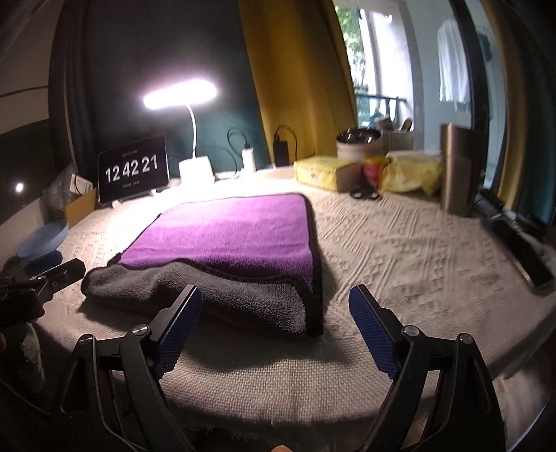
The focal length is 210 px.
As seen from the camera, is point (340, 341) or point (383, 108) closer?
point (340, 341)

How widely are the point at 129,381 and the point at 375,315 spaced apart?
96 millimetres

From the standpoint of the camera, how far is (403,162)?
352 mm

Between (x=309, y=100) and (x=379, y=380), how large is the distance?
579 mm

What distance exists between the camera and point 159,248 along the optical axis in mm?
287

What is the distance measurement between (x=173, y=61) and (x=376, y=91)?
2428mm

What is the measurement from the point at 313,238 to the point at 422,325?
171 mm

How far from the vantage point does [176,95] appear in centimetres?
37.2

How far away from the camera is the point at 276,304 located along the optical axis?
166 millimetres

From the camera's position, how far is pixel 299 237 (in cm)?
27.8

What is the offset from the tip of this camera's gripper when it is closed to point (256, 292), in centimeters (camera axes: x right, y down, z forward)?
(-1.7, 1.9, 5.1)

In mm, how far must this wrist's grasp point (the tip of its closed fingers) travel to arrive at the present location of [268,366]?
64

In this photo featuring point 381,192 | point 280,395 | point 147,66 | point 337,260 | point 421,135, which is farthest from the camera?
point 421,135

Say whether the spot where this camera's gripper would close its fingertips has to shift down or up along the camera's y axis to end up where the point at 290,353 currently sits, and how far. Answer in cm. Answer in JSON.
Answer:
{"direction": "down", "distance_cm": 5.7}

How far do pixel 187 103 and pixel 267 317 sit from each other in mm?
513

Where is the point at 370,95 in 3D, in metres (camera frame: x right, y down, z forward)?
(1.066, -1.466, 1.881)

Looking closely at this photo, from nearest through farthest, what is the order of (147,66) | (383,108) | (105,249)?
(105,249)
(147,66)
(383,108)

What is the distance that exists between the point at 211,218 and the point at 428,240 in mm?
340

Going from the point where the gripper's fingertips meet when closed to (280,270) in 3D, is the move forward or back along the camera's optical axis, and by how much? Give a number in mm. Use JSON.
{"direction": "forward", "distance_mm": 72}

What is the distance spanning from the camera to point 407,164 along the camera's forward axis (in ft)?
1.132

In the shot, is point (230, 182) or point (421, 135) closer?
point (230, 182)

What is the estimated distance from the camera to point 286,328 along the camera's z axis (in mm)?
148

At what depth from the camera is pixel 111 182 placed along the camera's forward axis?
0.514 meters

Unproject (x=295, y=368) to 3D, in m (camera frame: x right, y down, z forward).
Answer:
(0.014, 0.100, 0.128)

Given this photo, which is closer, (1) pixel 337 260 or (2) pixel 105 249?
(1) pixel 337 260

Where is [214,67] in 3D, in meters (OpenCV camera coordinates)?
(-0.167, -0.441, 0.454)

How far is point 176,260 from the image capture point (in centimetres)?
21.4
